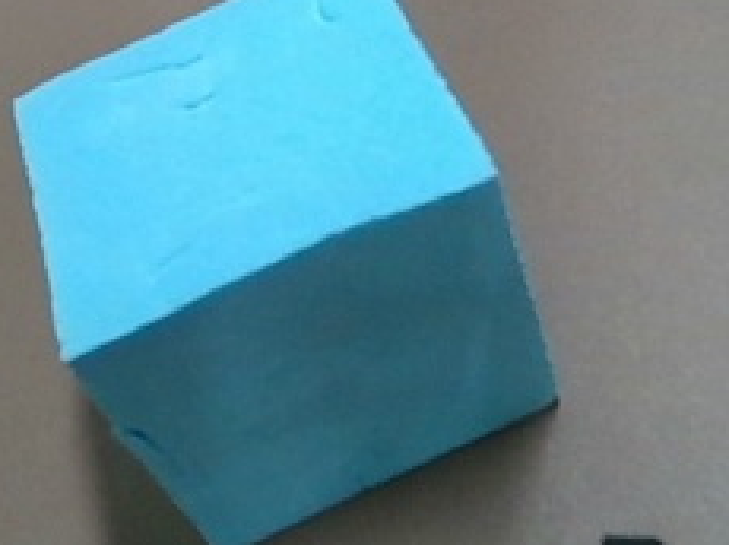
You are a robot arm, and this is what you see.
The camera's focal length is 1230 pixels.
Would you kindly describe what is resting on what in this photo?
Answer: A blue block is resting on a plain brownish-grey surface.
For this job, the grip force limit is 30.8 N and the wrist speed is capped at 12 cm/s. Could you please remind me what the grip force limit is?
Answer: 30.8 N
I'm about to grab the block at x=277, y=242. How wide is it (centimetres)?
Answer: ~6.4 cm
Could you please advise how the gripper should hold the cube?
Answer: Gently, by two opposite sides.
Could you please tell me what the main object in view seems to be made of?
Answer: It seems to be made of a soft foam-like material.
